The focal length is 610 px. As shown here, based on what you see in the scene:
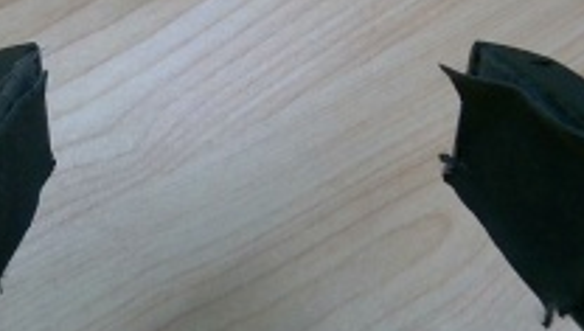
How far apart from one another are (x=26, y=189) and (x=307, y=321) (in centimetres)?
7.5

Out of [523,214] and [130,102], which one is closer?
[523,214]

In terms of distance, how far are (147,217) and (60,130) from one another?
0.03 metres

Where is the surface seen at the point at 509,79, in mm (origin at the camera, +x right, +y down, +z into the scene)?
(32, -13, 95)

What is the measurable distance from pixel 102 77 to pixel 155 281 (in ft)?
0.20

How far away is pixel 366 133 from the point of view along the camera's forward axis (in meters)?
0.17

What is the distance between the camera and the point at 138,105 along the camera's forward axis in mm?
161

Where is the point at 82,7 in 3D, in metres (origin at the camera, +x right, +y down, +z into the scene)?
(-0.062, -0.047, 0.172)

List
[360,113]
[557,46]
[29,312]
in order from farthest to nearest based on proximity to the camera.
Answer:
1. [557,46]
2. [360,113]
3. [29,312]

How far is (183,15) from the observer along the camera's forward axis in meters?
0.18

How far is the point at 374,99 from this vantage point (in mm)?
177

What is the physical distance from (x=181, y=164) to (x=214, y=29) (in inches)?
1.82

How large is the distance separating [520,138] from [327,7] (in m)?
0.11

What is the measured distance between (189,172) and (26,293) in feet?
0.16

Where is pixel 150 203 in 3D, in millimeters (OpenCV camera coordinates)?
(-35, 9, 149)

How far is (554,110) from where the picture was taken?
87mm

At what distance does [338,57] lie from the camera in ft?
0.59

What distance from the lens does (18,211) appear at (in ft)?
0.29

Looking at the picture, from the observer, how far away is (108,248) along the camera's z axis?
0.465 feet

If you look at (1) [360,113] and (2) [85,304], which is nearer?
(2) [85,304]

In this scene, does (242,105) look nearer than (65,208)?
No

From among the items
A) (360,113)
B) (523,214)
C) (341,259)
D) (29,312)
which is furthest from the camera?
(360,113)

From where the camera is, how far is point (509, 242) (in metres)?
0.10
